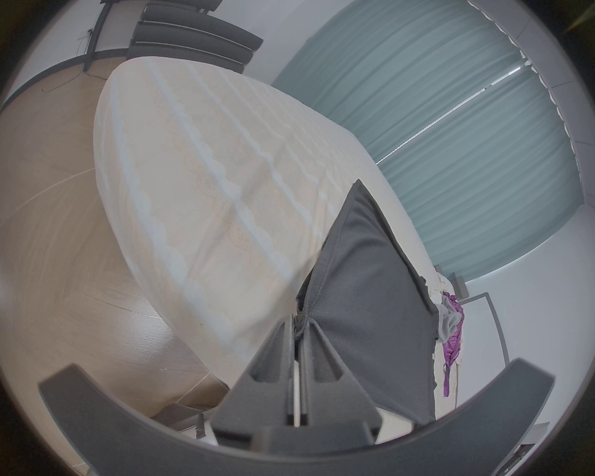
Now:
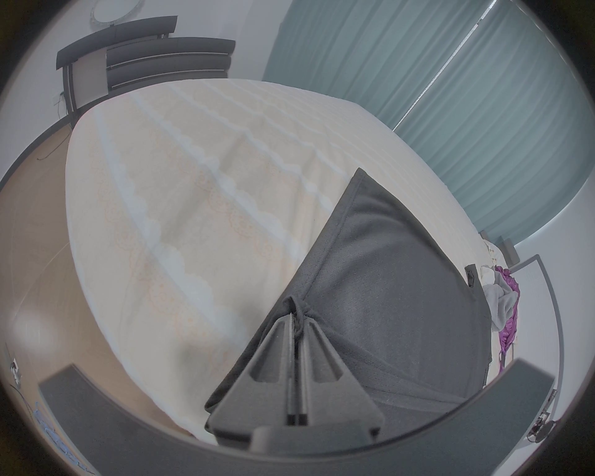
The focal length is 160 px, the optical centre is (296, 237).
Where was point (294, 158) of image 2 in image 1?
[313, 172]
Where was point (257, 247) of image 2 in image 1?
[296, 222]
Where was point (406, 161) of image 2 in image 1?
[383, 193]
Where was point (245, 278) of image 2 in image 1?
[291, 238]
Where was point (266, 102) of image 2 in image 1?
[291, 117]
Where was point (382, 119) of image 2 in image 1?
[369, 151]
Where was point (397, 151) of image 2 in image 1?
[377, 183]
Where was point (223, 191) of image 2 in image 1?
[275, 181]
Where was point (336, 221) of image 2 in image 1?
[337, 221]
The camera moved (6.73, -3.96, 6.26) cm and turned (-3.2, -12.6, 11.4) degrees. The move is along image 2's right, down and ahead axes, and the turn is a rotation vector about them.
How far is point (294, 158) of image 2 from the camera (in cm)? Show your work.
In image 1: (313, 172)
Lens distortion: small
Without the rotation = (313, 172) rotated by (3.2, 12.6, -11.4) degrees = (335, 153)
Disparity in x = 335 − 294 = 41 px
Pixels from centre = 335 − 296 = 39 px
Depth = (focal length × move right − pixels from centre × move ahead) ÷ disparity = (160 × 6.73 − 39 × 6.26) ÷ 41 = (1076.8 − 244.14) ÷ 41 = 832.66 ÷ 41 = 20.3 cm
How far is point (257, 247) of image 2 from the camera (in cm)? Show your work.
In image 1: (296, 222)
Lens distortion: small
Without the rotation = (296, 222) rotated by (3.2, 12.6, -11.4) degrees = (328, 209)
Disparity in x = 328 − 257 = 71 px
Pixels from centre = 328 − 296 = 32 px
Depth = (focal length × move right − pixels from centre × move ahead) ÷ disparity = (160 × 6.73 − 32 × 6.26) ÷ 71 = (1076.8 − 200.32) ÷ 71 = 876.48 ÷ 71 = 12.3 cm
